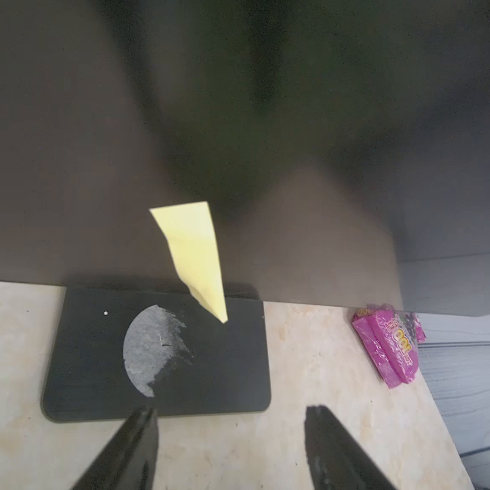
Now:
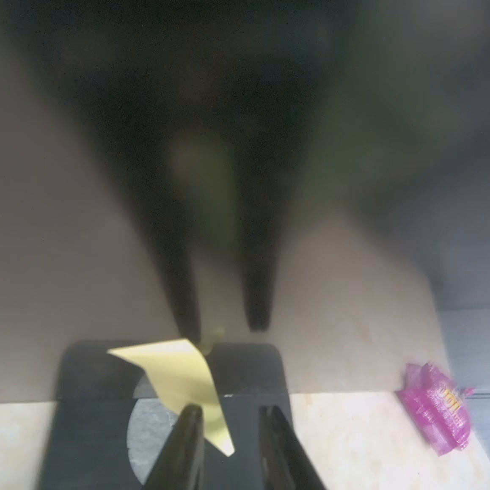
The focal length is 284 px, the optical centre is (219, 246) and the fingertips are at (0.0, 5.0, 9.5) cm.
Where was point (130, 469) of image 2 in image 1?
[126, 375]
